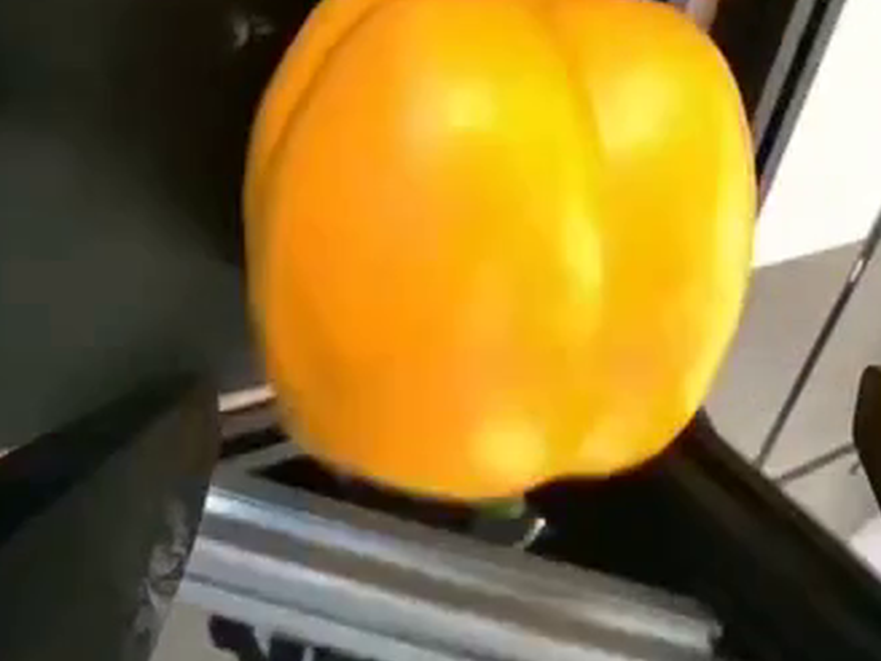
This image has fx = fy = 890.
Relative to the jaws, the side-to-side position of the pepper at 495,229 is 0.9 cm left.
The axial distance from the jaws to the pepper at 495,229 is 1.3 cm.
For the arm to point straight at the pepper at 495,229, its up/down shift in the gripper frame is 2.1 cm up.
